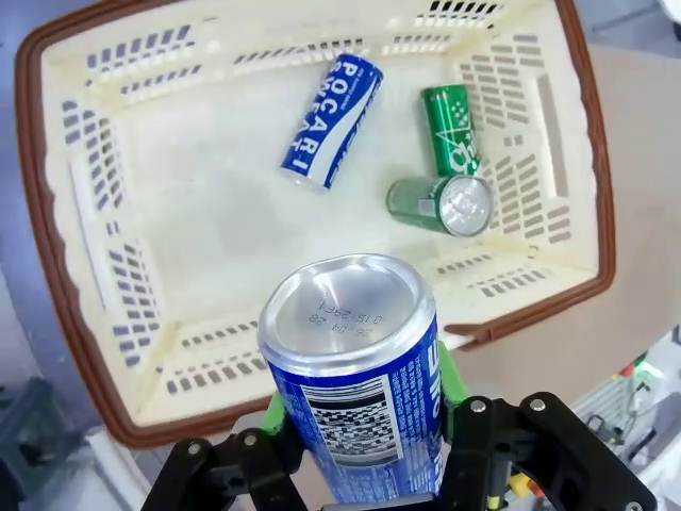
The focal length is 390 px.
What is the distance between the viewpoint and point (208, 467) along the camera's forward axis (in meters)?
0.092

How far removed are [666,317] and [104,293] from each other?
3.078 ft

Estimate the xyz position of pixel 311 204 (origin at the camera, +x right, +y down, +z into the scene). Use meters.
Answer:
(-0.031, -0.059, 0.393)

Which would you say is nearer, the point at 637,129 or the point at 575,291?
the point at 575,291

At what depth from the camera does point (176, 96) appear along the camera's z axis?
339 mm

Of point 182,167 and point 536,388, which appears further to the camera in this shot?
point 536,388

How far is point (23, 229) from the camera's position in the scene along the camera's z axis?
1.095 m

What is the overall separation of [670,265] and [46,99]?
0.945 metres

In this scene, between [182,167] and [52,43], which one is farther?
[182,167]

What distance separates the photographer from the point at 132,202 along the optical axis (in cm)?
34.1

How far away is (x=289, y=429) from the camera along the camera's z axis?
4.51 inches

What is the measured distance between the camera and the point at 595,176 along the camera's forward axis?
0.247 metres

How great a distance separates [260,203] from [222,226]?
4.4cm

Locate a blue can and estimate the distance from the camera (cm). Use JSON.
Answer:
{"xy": [354, 371], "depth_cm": 9.1}

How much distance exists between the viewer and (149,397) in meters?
0.233

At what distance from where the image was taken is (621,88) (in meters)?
0.478

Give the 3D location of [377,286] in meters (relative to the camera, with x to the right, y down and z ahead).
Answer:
(0.010, 0.007, 0.108)

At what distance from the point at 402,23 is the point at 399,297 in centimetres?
28.1
